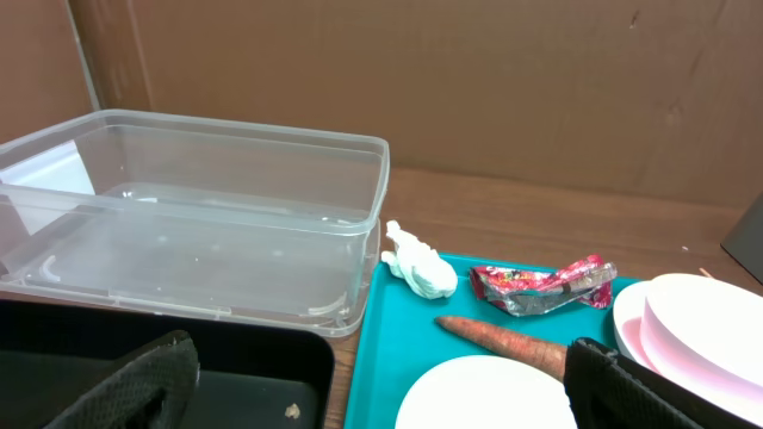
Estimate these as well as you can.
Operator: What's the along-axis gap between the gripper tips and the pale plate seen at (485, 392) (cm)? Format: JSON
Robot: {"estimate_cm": 9.1}
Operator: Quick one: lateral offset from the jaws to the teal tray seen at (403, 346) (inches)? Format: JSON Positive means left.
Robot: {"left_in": -0.7}
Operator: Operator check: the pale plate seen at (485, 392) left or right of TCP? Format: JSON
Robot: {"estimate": "right"}
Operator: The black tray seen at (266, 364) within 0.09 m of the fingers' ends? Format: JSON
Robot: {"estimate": false}
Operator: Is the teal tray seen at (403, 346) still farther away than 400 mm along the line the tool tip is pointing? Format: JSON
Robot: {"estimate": false}
